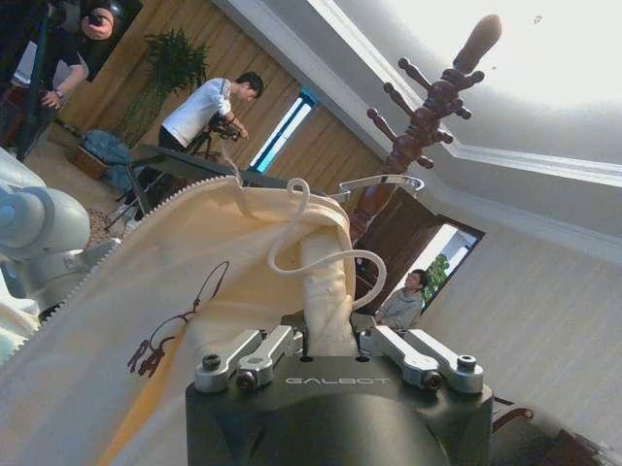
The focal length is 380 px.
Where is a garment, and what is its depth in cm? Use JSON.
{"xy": [400, 311], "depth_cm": 400.8}
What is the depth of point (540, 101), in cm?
261.3
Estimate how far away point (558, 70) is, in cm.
224.2
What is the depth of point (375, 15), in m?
3.008
